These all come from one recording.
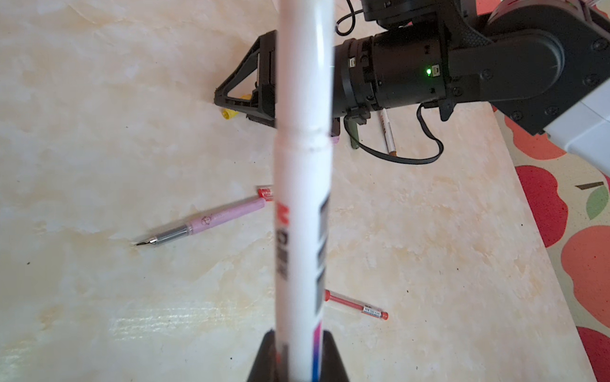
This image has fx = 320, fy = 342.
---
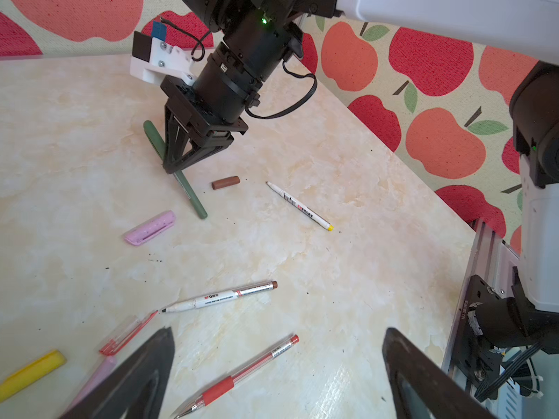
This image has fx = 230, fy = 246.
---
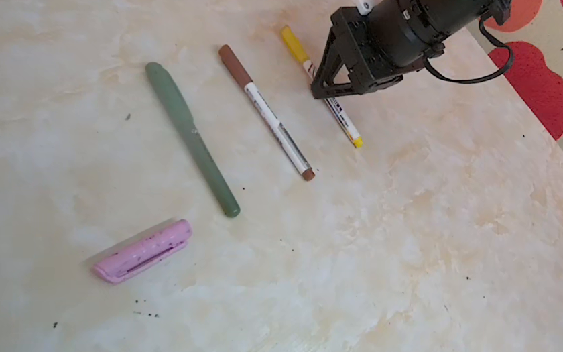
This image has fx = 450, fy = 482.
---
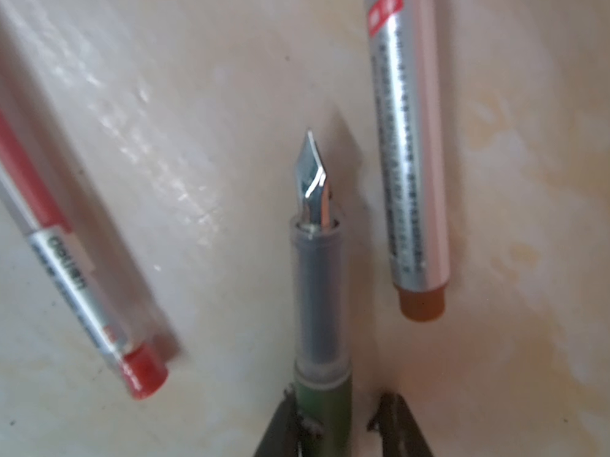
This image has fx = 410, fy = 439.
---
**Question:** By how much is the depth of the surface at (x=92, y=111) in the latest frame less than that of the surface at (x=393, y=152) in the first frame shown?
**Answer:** 16.0 inches

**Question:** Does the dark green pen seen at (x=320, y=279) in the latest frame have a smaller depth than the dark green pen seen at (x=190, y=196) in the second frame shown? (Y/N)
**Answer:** Y

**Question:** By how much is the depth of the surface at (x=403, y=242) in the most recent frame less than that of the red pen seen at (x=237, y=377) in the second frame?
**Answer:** 6.5 inches

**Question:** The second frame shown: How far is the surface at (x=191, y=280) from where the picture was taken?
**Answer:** 10.8 inches

